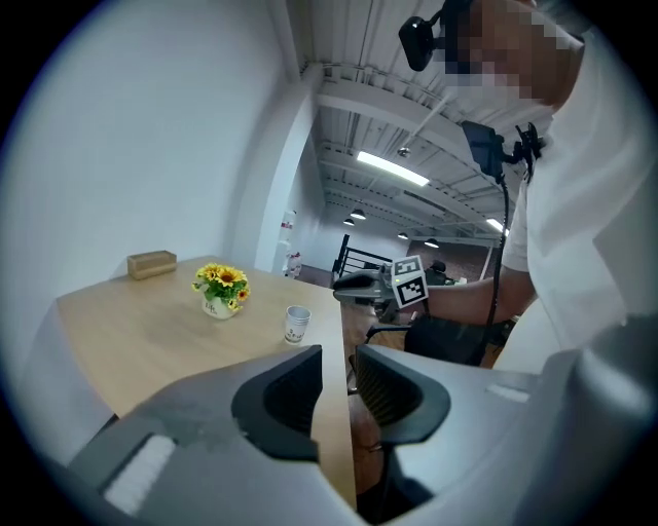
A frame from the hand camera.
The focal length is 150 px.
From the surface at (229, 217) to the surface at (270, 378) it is one hundred thirty-eight centimetres.
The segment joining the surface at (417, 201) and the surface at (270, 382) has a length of four hundred forty-three centimetres.
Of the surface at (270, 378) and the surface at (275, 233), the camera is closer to the surface at (270, 378).
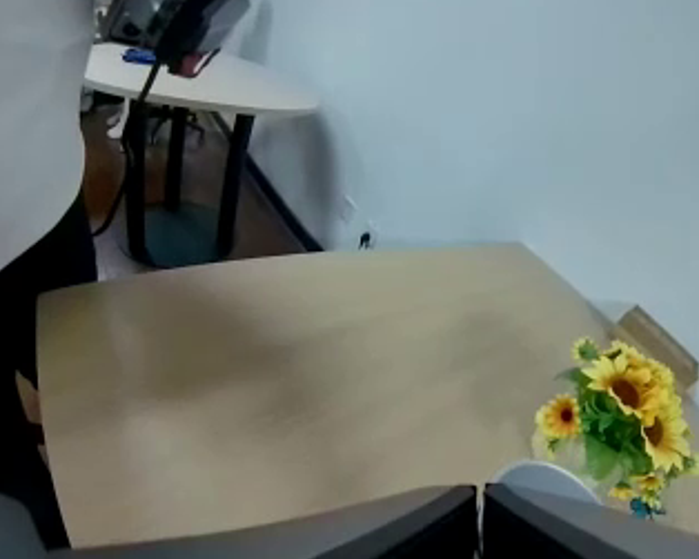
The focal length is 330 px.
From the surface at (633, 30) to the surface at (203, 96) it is one hundred eighteen centimetres.
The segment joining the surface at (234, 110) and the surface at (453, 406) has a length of one hundred five centimetres.
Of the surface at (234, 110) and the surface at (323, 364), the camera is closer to the surface at (323, 364).
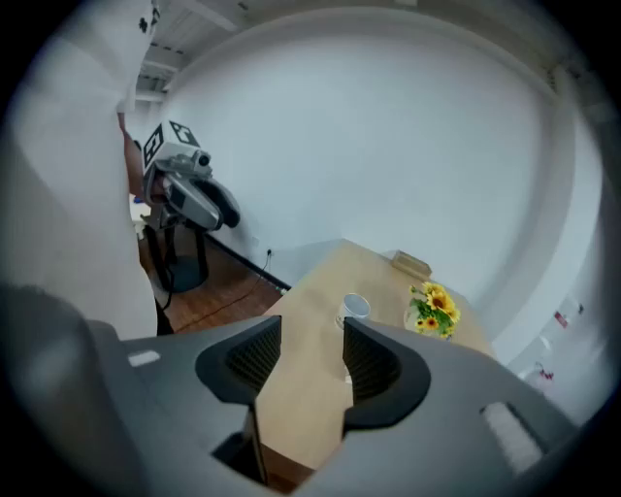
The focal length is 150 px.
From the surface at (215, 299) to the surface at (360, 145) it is one hundred sixty-four centimetres.
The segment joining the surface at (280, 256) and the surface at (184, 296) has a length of ninety-six centimetres.
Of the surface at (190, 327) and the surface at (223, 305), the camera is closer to the surface at (190, 327).
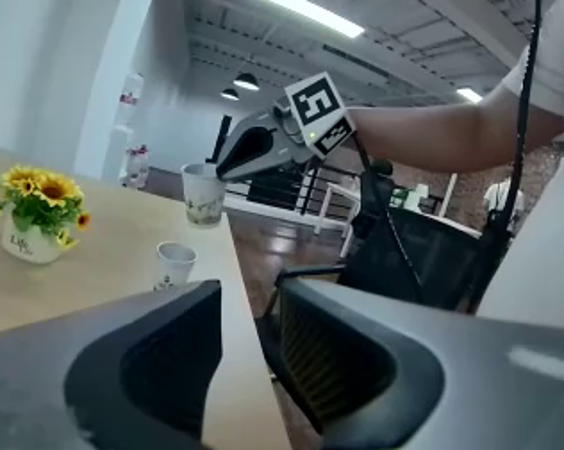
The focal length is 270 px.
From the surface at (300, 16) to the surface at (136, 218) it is three hundred thirty-one centimetres.
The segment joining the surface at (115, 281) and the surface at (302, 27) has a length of three hundred fifty-two centimetres.
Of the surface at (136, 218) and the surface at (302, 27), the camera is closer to the surface at (136, 218).
